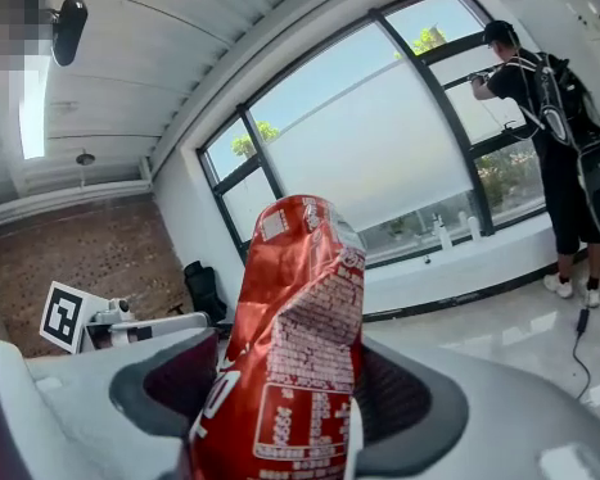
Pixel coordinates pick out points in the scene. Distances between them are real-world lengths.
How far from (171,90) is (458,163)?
2.654 metres

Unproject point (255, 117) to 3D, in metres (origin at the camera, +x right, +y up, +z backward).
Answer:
(-0.470, 1.343, -1.884)

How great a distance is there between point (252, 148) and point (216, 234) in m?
1.079

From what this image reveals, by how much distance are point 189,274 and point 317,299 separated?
267.2 cm

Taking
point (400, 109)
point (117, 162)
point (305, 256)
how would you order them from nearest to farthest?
point (305, 256) → point (400, 109) → point (117, 162)

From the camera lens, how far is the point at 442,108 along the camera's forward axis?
3.697 feet

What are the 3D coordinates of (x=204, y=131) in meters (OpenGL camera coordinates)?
(-1.121, 1.316, -2.000)

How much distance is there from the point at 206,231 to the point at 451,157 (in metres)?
2.568

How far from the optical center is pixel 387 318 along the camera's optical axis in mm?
1495

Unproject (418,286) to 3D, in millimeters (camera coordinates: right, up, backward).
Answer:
(893, -349, -1347)

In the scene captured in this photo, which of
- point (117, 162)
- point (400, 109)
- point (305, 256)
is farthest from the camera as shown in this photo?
point (117, 162)

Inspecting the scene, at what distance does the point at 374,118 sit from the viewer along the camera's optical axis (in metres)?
1.425

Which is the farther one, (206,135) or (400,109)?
(206,135)

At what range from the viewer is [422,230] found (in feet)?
4.918

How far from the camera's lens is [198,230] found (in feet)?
7.498

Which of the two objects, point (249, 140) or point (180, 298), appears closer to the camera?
point (249, 140)

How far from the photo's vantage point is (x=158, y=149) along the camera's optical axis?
81.86 inches

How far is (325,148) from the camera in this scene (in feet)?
5.465

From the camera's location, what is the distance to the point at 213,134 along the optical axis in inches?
83.53

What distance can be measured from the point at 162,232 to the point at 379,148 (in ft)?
9.994

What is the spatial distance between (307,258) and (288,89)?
2169mm

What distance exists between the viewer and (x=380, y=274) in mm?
1563

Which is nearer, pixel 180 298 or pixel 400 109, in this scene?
pixel 400 109
